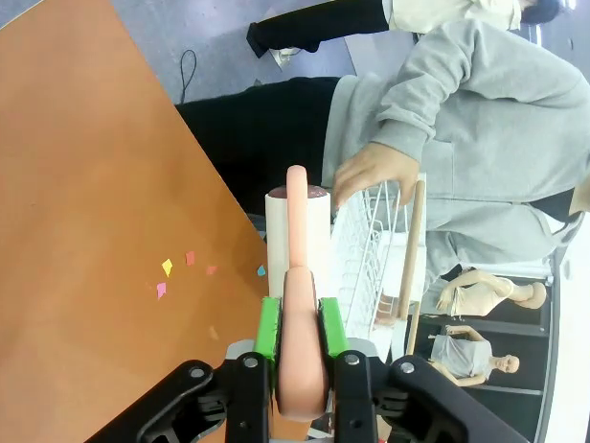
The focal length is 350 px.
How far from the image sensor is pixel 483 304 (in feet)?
5.813

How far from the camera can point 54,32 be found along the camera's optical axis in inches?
11.90

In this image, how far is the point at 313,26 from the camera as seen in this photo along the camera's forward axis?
1613 millimetres

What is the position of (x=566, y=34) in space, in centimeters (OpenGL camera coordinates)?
(346.8, 240.6, -297.0)

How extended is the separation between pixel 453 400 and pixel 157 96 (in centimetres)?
50.8

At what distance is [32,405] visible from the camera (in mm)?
295

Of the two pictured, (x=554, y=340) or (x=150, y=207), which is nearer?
(x=150, y=207)

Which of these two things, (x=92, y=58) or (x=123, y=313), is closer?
(x=92, y=58)

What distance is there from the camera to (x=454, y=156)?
0.581m

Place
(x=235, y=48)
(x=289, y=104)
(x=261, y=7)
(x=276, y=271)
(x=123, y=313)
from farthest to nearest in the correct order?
1. (x=261, y=7)
2. (x=235, y=48)
3. (x=289, y=104)
4. (x=123, y=313)
5. (x=276, y=271)

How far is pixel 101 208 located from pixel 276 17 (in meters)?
1.747

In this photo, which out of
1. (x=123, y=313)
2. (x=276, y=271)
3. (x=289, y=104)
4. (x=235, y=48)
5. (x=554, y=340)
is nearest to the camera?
(x=276, y=271)

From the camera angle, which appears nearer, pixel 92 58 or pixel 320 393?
pixel 320 393

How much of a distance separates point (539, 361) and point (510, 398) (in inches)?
26.86

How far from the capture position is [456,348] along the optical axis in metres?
2.406

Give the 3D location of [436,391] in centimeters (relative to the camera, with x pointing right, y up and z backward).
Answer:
(4.2, -5.1, -9.0)

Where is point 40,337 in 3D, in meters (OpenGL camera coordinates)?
(-0.306, -0.137, -0.321)

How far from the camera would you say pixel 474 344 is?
2370mm

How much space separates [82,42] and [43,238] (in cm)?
24.8

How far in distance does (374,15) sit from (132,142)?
1.493 m

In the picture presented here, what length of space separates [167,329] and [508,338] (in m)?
4.993

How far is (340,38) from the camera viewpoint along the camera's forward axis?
2946mm

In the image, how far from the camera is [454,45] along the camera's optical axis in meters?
0.482
